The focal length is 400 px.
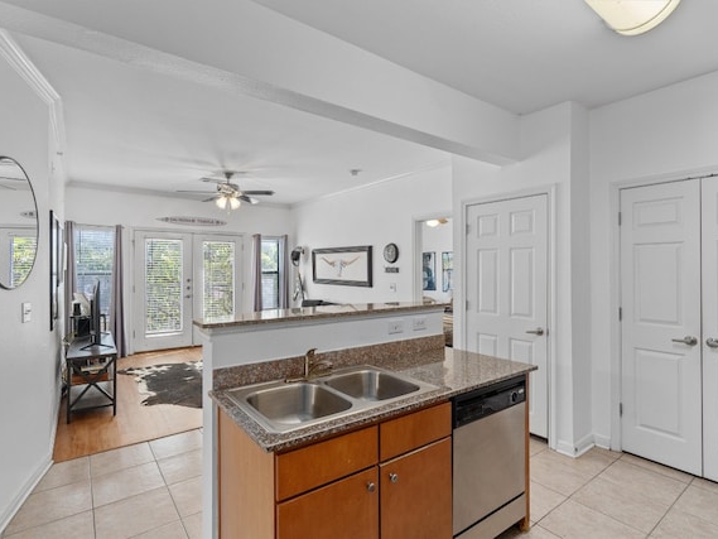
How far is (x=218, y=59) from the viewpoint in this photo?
1.82m

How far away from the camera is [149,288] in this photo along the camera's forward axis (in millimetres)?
6541

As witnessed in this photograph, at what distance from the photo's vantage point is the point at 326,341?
6.98ft

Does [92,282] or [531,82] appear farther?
[92,282]

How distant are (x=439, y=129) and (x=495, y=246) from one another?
1.28 m

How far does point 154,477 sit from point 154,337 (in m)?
4.33

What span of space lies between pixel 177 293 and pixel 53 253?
3.64 m

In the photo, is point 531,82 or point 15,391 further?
point 531,82

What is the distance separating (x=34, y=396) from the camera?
103 inches

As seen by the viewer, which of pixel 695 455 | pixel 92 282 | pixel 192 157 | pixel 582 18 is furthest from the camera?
pixel 92 282

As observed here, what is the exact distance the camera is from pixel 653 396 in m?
2.98

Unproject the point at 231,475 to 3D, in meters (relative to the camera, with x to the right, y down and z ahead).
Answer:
(-0.54, 0.86, 1.65)

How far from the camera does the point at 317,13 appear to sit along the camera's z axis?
1.99 m

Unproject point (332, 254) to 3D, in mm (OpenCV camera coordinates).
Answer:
(-469, -263, 6940)

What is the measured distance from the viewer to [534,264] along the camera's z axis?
3.29 m

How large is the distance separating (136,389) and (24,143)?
3189 mm

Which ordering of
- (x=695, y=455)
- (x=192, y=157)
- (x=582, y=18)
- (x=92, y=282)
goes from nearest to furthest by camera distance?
(x=582, y=18), (x=695, y=455), (x=192, y=157), (x=92, y=282)

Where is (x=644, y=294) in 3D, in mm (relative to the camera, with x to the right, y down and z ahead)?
(2129, 189, 3022)

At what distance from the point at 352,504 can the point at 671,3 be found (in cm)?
244

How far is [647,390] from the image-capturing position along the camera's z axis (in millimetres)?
3001

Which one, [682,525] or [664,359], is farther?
[664,359]

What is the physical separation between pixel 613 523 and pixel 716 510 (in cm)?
68

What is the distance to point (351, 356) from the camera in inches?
87.7
